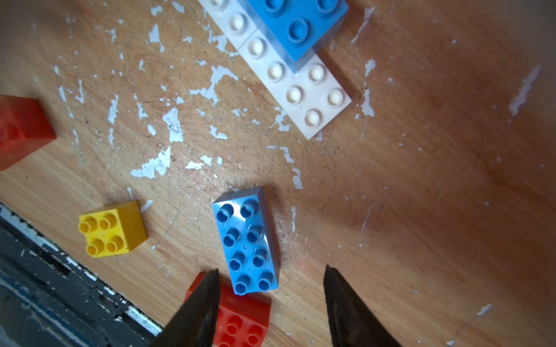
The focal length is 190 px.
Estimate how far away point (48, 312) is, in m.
0.185
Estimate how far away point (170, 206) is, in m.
0.155
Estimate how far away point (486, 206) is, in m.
0.131
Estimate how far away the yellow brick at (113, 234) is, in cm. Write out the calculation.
Physical size ≈ 3.4 cm
Edges: (106, 206), (119, 254)
Apparent size = √((119 - 106)² + (254 - 206)²) = 50 px
Distance from the camera = focal length · physical size / apparent size = 190 · 3.4 / 50 = 12.9 cm
